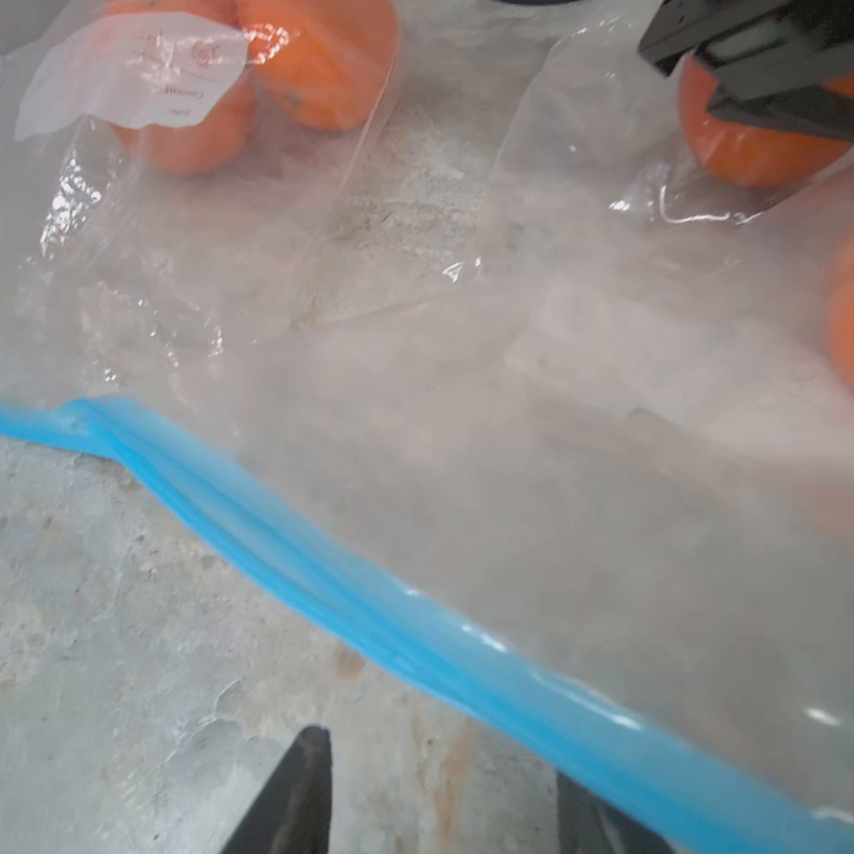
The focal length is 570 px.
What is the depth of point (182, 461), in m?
0.206
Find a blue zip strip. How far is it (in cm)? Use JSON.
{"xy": [197, 483], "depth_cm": 20.0}
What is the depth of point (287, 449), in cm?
21.0
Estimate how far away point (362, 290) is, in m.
0.254
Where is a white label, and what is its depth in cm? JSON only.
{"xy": [141, 69], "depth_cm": 26.0}
